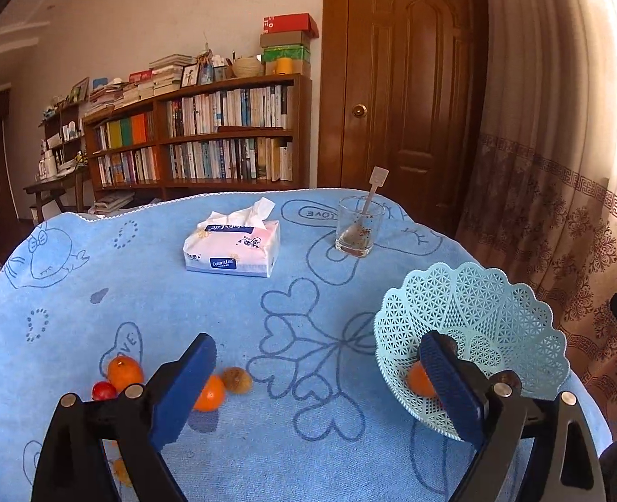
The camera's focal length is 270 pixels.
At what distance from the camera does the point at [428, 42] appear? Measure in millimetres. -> 928 millimetres
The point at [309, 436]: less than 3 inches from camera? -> no
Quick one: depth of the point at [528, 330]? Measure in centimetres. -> 22.0 centimetres
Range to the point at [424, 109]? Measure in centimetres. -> 111.6 centimetres
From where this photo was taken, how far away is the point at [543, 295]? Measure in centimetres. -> 63.8 centimetres
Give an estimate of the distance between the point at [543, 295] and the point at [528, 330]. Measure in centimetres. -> 69.1 centimetres
